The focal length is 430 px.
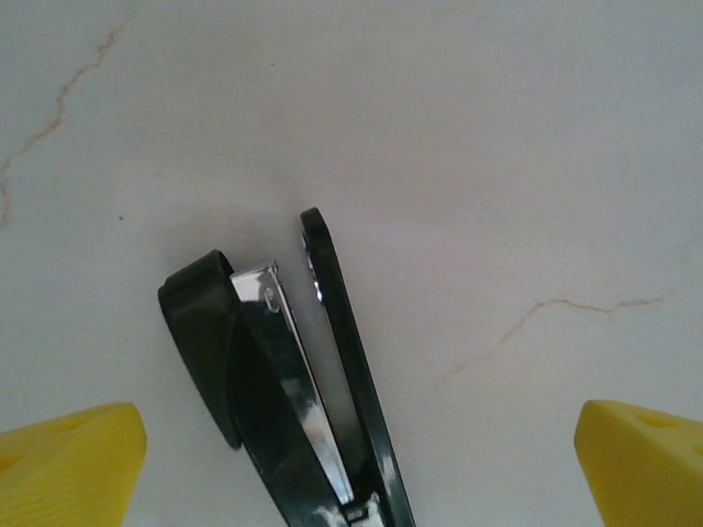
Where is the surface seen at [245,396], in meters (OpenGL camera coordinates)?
(-0.036, -0.045, -0.146)

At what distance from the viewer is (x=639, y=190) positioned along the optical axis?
210mm

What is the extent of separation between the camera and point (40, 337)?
0.157 m

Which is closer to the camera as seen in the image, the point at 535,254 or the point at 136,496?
the point at 136,496

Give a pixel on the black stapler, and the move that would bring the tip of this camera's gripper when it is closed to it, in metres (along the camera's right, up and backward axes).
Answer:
(276, 374), offset (-0.028, -0.004, -0.055)

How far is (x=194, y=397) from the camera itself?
16.8 cm

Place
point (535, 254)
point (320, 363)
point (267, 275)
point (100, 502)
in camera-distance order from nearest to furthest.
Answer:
point (100, 502) → point (267, 275) → point (320, 363) → point (535, 254)

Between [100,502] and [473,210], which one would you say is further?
[473,210]

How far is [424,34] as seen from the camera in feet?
0.616

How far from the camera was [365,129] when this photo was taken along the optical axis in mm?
182

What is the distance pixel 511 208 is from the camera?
19.6 cm

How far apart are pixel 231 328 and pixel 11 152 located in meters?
0.104

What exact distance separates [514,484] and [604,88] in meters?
0.192

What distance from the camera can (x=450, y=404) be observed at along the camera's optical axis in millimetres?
190

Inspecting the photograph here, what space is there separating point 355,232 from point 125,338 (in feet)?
0.323

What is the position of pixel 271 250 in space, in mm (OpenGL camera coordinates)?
(-32, 5, -174)

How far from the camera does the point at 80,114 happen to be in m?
0.160

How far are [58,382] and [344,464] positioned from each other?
4.32 inches
